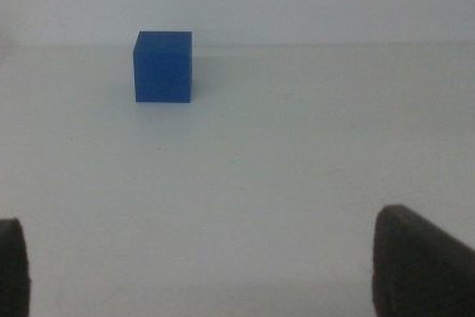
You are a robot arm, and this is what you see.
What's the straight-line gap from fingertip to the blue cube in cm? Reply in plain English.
Approximately 40.1cm.
